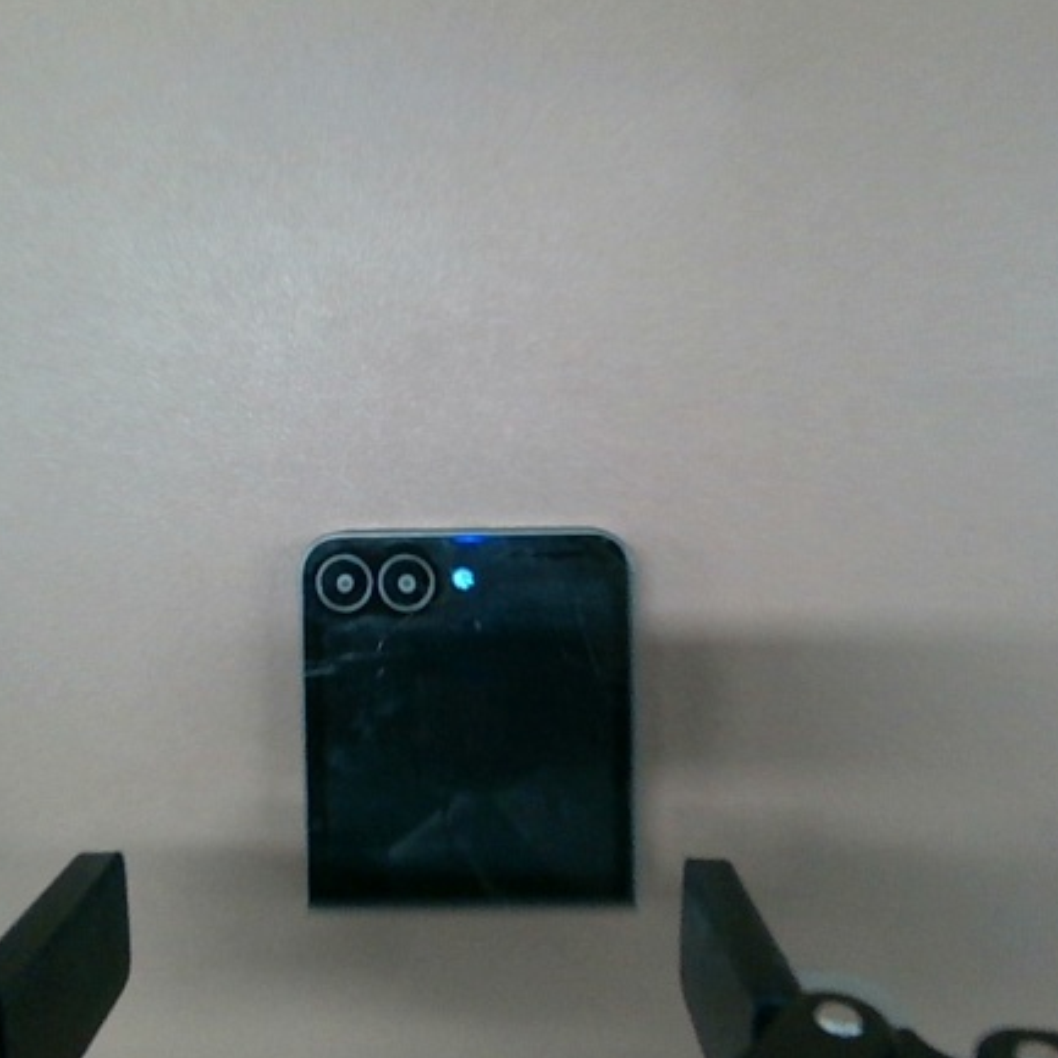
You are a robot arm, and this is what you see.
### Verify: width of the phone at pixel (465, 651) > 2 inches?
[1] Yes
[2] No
[1] Yes

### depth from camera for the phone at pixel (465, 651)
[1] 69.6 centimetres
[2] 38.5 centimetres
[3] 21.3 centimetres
[3] 21.3 centimetres

